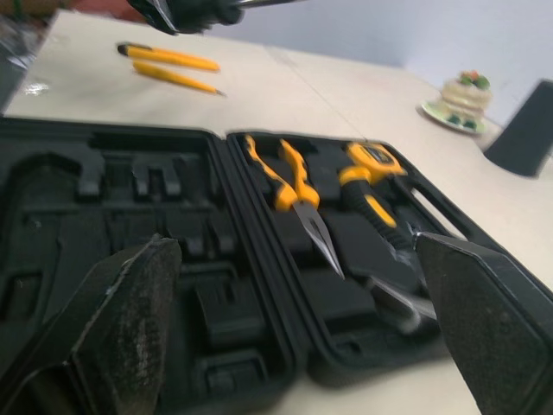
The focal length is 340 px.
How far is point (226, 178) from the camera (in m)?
0.252
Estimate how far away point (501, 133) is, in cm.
49.2
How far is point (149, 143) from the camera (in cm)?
27.7
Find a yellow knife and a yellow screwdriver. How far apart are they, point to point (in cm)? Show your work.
Yellow knife: pixel (168, 56), depth ≈ 49.0 cm
Yellow screwdriver: pixel (177, 79), depth ≈ 43.7 cm
Gap in the image plane ≈ 6.0 cm
Depth gap = 49.0 - 43.7 = 5.3 cm
Total distance = √(gap in the image plane² + depth gap²) = √(6.0² + 5.3²) = 8.0 cm
